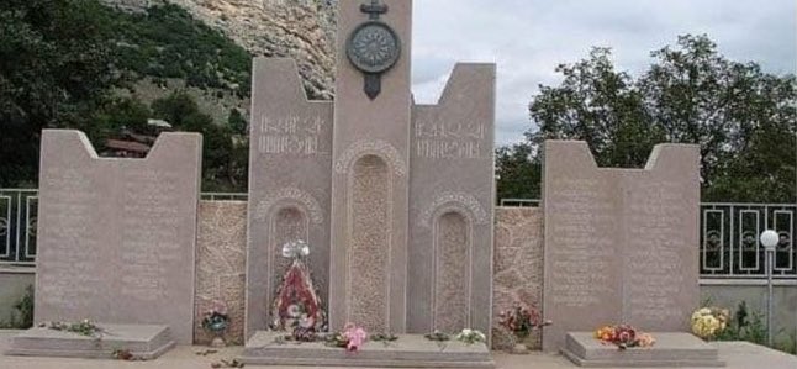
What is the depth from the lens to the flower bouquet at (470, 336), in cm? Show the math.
Edge pixels: (455, 335), (486, 341)
Real size parallel to the image plane: about 31.0 cm
Size in the image = sqrt((486 - 455)^2 + (341 - 335)^2) = 32 px
Focal length: about 1080 px
Depth = focal length * real size / size in the image = 1080 * 31.0 / 32 = 1046.2 cm
